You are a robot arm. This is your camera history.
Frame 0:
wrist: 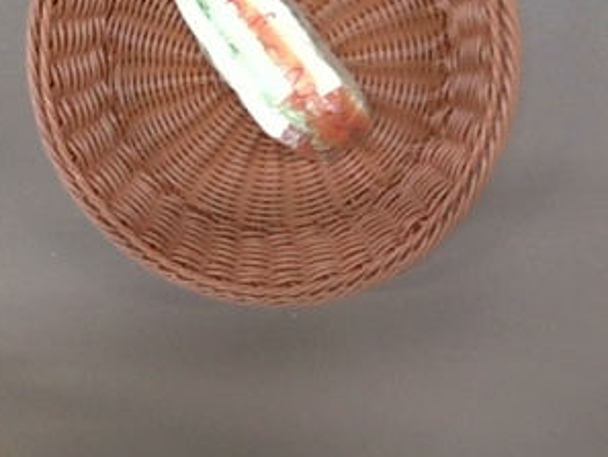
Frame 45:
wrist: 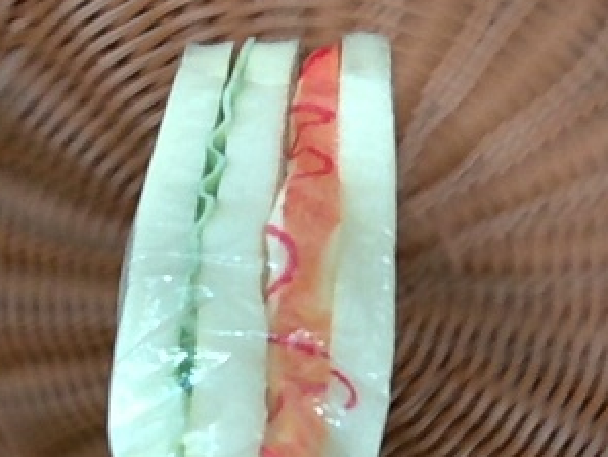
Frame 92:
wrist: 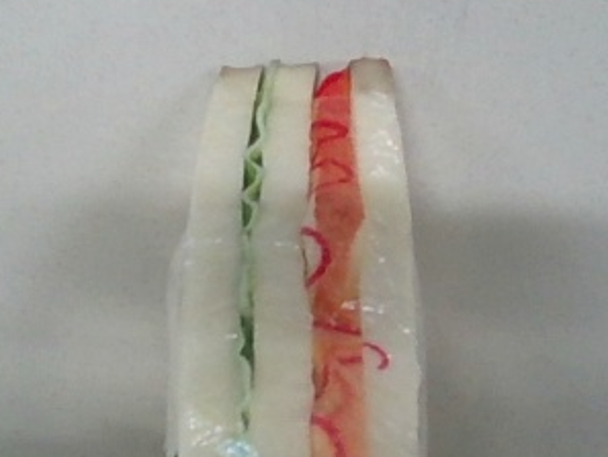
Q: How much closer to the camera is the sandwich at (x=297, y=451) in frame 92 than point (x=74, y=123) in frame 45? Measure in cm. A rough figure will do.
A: 8
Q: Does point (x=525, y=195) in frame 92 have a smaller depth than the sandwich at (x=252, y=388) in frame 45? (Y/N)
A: N.
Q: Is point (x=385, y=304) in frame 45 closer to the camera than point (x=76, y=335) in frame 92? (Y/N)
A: Y.
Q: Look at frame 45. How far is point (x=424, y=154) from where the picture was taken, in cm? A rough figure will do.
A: 21
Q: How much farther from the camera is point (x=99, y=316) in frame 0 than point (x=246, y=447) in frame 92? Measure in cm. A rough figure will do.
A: 44
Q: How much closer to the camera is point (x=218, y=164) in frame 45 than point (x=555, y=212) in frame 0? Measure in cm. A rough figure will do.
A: 39
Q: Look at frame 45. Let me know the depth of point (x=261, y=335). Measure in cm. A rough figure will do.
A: 13
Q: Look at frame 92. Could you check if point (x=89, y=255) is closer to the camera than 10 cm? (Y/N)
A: N.
